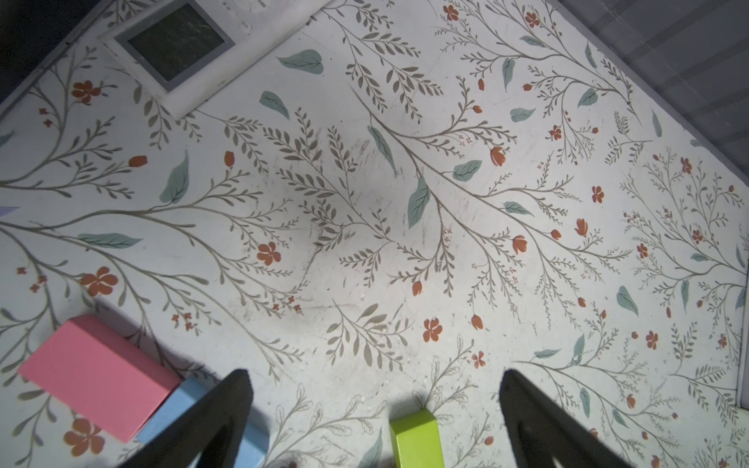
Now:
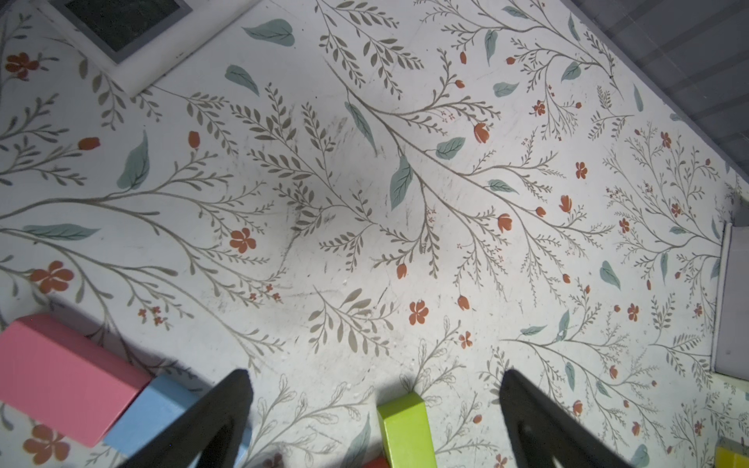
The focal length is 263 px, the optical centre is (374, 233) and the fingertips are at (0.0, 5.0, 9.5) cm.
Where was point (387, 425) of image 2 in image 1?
[399, 440]
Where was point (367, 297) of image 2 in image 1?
[383, 313]
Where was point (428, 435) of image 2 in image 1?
[439, 453]
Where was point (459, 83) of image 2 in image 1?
[476, 108]
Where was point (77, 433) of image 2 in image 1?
[112, 427]
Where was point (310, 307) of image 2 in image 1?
[329, 320]
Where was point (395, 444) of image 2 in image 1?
[406, 460]
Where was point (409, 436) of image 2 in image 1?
[420, 453]
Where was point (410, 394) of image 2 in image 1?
[422, 411]
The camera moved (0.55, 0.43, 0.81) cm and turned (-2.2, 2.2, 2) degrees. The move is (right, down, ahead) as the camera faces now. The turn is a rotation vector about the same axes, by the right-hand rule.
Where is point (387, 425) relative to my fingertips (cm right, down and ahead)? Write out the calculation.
Match in image 1: (399, 440)
Lens distortion: small
Corrected for the turn = (399, 440) rotated by (2.2, -2.2, -2) degrees = (395, 423)
Shift in x = 395 - 387 = 8 px, too small to triangulate
Depth by eye ≈ 16.5 cm
Right of the camera ≈ 0.9 cm
Down from the camera ≈ 11.3 cm
From the fingertips = (right, down, depth) - fingertips = (0.9, 11.3, 16.5) - (0.0, 5.0, 9.5) = (0.9, 6.3, 7.0) cm
Would the fingertips close on that exact spot? no
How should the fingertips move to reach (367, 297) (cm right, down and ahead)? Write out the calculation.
Match in image 1: (383, 313)
Lens distortion: small
Corrected for the turn = (383, 313) rotated by (2.2, -2.2, -2) degrees = (375, 302)
Shift in x = 375 - 367 = 8 px, too small to triangulate
Depth by eye ≈ 18.3 cm
Right of the camera ≈ -0.5 cm
Down from the camera ≈ 4.2 cm
From the fingertips = (right, down, depth) - fingertips = (-0.5, 4.2, 18.3) - (0.0, 5.0, 9.5) = (-0.5, -0.8, 8.8) cm
Would the fingertips close on that exact spot? no
